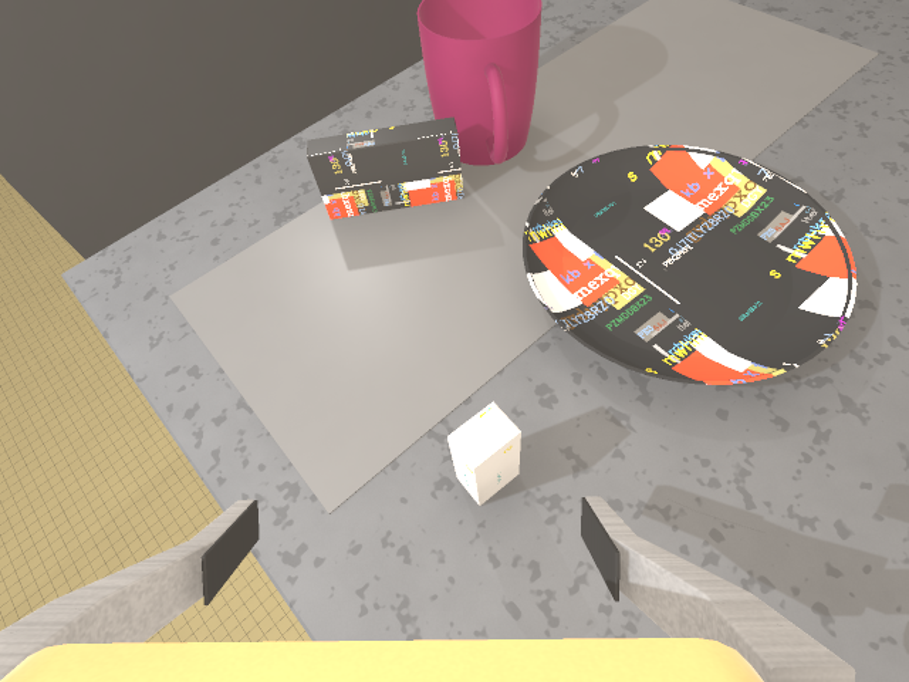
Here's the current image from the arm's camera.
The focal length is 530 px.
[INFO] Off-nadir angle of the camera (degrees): 33 degrees
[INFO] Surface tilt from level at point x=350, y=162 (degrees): 90 degrees
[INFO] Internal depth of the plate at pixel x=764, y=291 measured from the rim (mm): 17 mm
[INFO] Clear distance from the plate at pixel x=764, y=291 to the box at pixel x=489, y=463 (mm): 76 mm
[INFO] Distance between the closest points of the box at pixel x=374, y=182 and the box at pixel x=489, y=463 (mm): 206 mm
